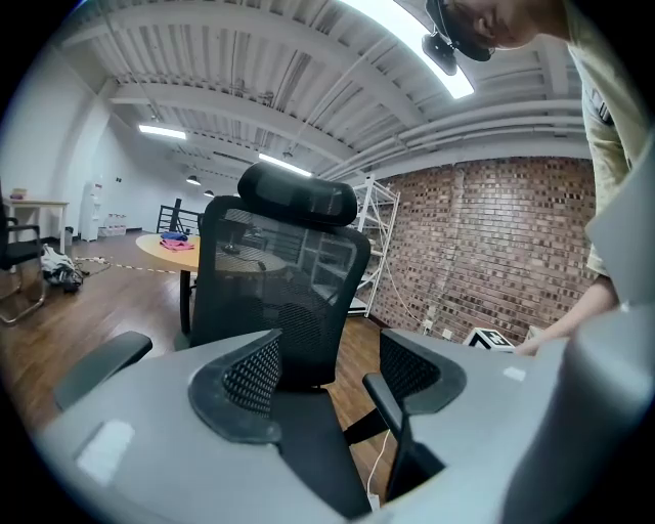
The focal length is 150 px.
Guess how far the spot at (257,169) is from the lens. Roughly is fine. 38 centimetres
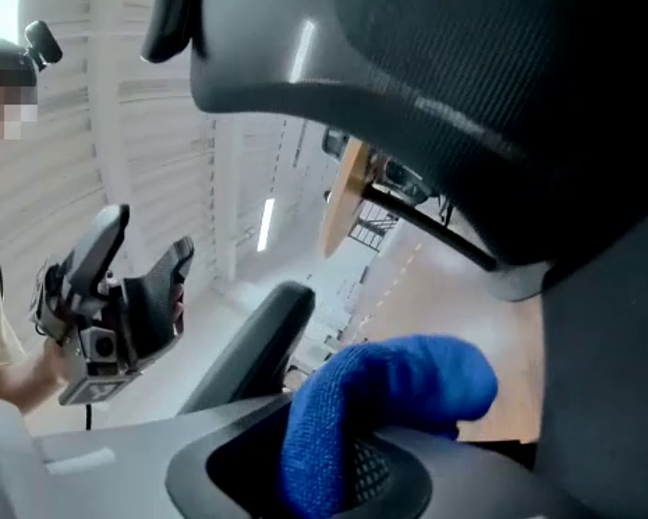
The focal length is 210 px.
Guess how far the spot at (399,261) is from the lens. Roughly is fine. 293 centimetres
